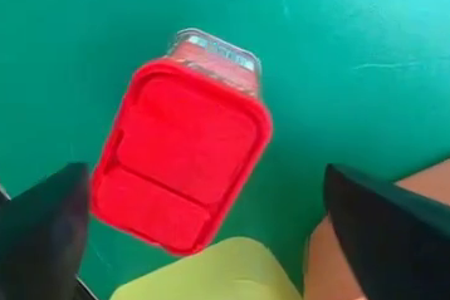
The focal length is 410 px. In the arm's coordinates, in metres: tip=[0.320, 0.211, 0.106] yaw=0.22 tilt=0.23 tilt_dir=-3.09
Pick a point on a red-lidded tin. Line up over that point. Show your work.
Red-lidded tin: pixel (182, 153)
Spot straight below the gripper: (220, 146)
Offset right in the picture ≈ -0.012 m
Offset up in the picture ≈ -0.003 m
Picture right, in the arm's axes = (cos(yaw), sin(yaw)) = (cos(0.22), sin(0.22)) = (0.976, 0.218)
Picture up, in the arm's axes = (-sin(yaw), cos(yaw)) = (-0.218, 0.976)
Move = offset right * picture right + offset up * picture up = -0.012 * (0.976, 0.218) + (-0.003) * (-0.218, 0.976) = (-0.011, -0.006) m
New position = tip + move = (0.320, 0.211) + (-0.011, -0.006) = (0.309, 0.205) m
Distance to move = sqrt((-0.011)^2 + (-0.006)^2) = 0.013 m
Already lined up (within 0.02 m)? 0.013 < 0.02, so yes
